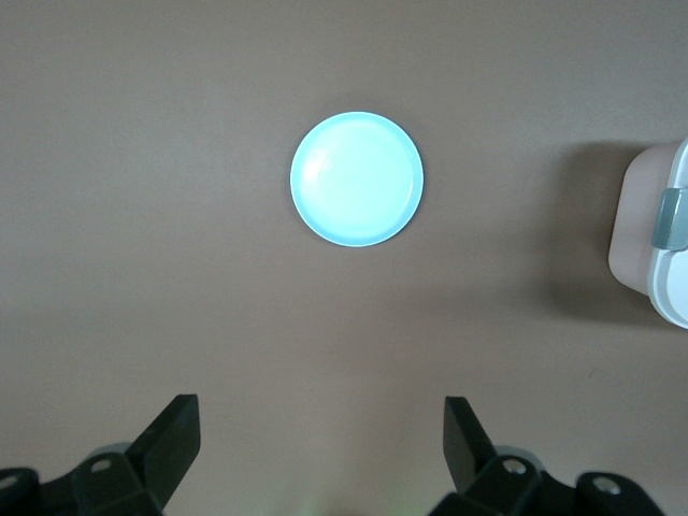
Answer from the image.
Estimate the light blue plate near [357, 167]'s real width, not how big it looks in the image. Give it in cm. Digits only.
18.6

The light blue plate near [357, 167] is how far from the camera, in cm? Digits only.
59.1

